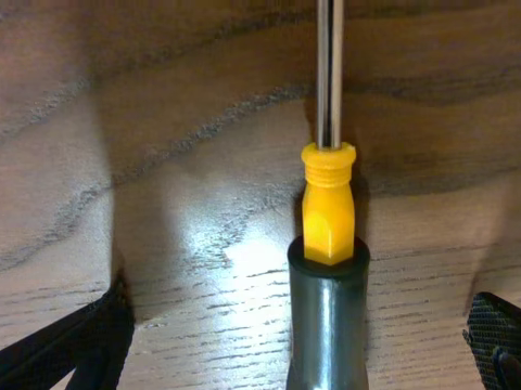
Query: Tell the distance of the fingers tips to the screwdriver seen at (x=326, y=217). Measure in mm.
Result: 40 millimetres
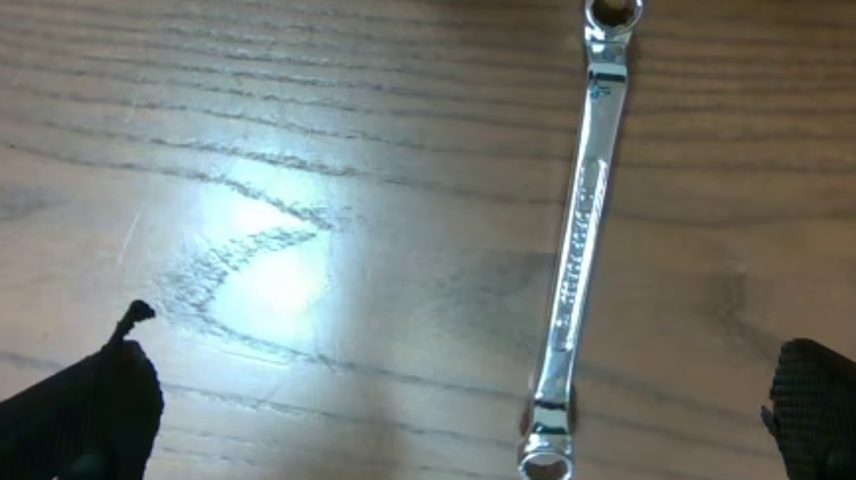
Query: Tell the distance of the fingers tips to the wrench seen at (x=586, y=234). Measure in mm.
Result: 101 millimetres
